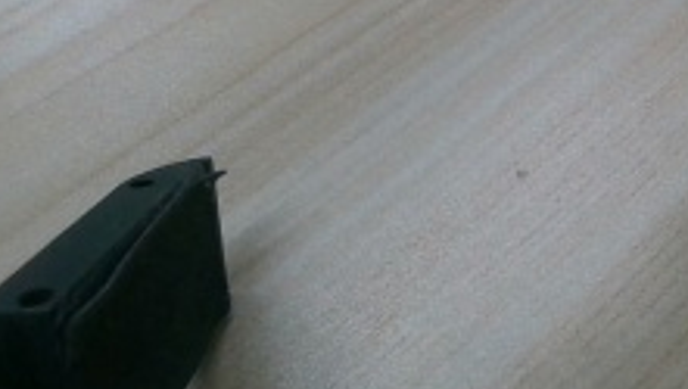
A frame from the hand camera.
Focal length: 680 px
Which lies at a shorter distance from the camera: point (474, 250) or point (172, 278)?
Point (172, 278)
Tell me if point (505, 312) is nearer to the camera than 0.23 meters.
Yep
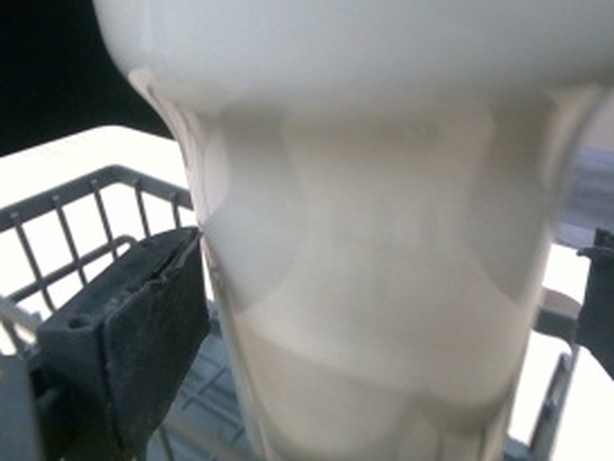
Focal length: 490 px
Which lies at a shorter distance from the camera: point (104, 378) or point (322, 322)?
Point (104, 378)
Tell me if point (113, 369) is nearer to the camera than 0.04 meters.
Nope
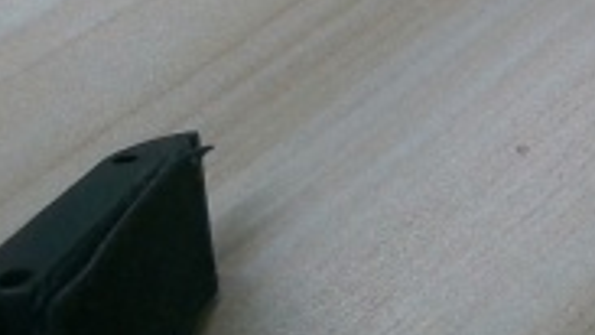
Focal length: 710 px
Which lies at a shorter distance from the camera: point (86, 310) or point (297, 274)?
Point (86, 310)
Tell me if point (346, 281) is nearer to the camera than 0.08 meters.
Nope
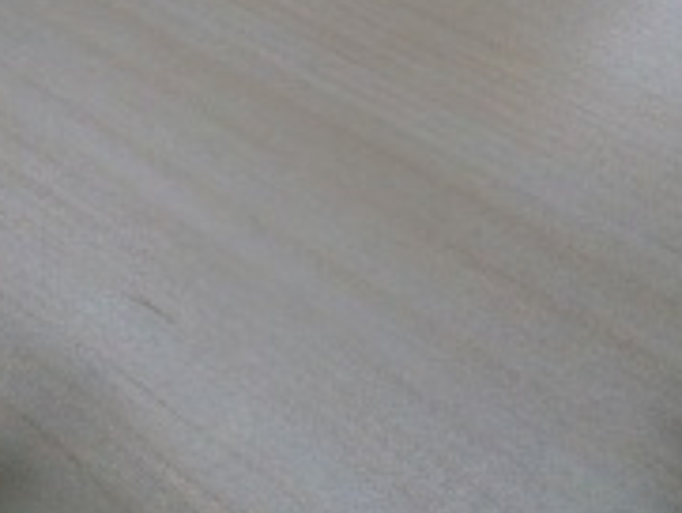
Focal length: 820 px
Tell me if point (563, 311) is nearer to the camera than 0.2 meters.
Yep
